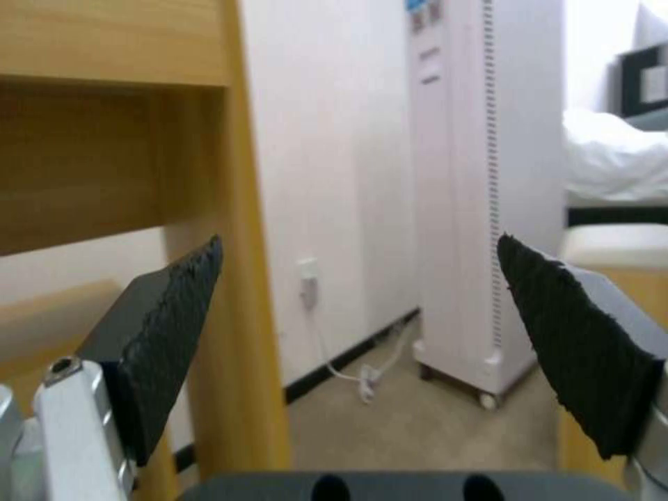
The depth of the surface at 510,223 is 1032 mm.
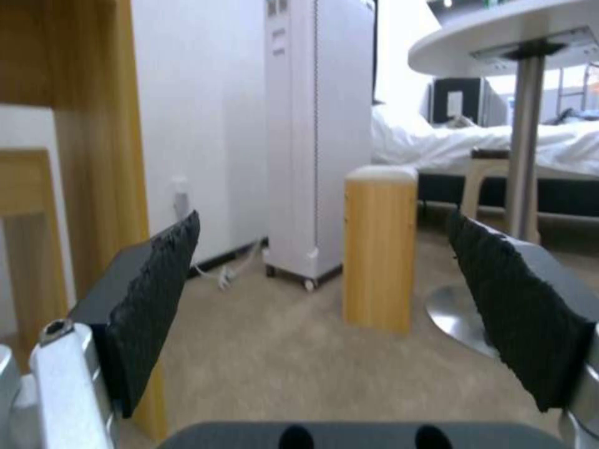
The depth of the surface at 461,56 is 1019 mm.
